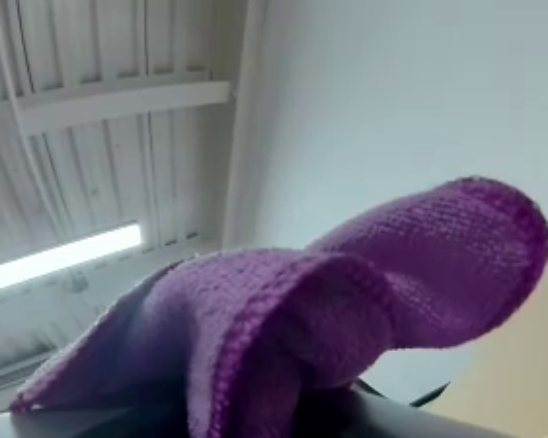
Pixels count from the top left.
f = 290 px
1. Would you say the point at (445, 8) is behind the point at (332, 156), depth-wise, from the camera's view?
no
2. Would you say the point at (203, 80) is behind the point at (332, 102), depth-wise, from the camera's view?
yes
3. Would you say the point at (373, 34) is behind the point at (223, 6), depth-wise, from the camera's view?
no
4. In this image, is the point at (67, 174) over 0.9m away from the camera?
yes
5. Report the point-to-point distance between the point at (332, 102) and the point at (332, 156). (Unit: m) Digits only.
0.27
6. In three-dimensional space, how far apart are the point at (373, 34) and the point at (203, 80) (m)? Digits only.
1.18
